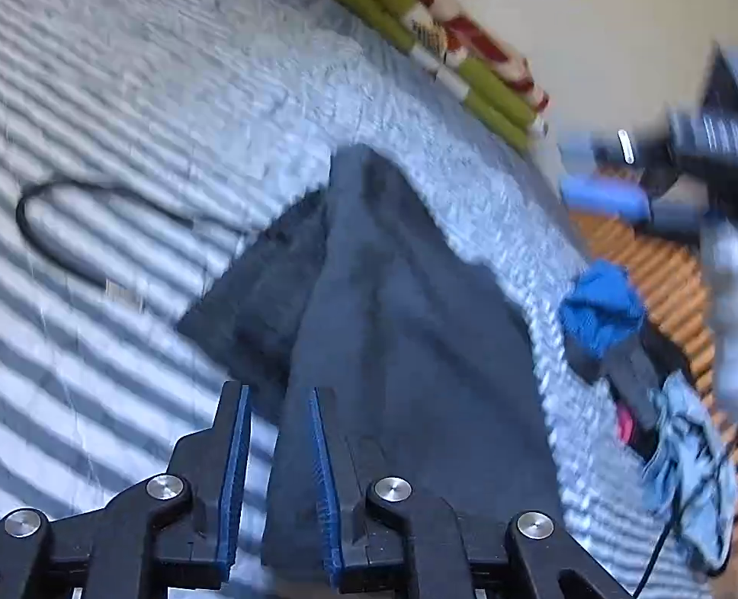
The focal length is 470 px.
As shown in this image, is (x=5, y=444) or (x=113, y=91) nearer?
(x=5, y=444)

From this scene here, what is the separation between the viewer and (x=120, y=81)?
0.33 metres

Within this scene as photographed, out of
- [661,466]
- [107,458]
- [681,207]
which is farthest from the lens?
[661,466]

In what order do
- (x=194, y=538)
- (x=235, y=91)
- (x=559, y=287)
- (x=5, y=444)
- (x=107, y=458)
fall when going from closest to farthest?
(x=194, y=538) < (x=5, y=444) < (x=107, y=458) < (x=235, y=91) < (x=559, y=287)

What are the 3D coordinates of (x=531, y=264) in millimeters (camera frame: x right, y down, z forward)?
(282, -56, 775)

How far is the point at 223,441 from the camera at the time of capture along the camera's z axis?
0.09m

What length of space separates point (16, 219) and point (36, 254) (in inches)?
0.99

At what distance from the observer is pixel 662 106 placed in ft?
6.12

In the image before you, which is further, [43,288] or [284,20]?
[284,20]

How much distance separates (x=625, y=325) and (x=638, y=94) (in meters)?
1.79

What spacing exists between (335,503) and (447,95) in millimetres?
1553

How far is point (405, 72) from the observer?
1225mm

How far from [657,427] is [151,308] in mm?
788

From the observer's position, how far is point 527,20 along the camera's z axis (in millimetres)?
1724

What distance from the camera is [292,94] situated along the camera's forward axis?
1.747 ft

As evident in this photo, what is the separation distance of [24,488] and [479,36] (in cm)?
173.1

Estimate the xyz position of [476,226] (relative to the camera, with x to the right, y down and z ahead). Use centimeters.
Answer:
(16.3, -10.5, 68.4)

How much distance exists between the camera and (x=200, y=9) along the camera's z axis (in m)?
0.53

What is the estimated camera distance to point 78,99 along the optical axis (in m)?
0.28

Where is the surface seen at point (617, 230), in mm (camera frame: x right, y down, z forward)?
(875, -218, 1459)

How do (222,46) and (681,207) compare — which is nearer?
(681,207)

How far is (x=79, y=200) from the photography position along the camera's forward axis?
23.3 cm

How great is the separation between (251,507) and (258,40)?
613mm
